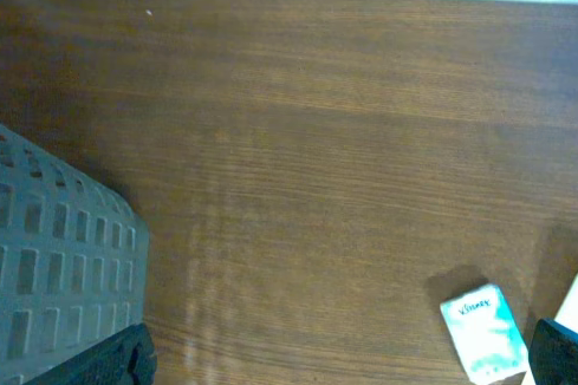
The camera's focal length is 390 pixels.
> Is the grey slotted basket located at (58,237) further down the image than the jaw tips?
No.
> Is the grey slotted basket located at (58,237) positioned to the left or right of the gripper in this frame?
Left.
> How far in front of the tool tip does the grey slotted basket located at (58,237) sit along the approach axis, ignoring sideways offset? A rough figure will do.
6 in.
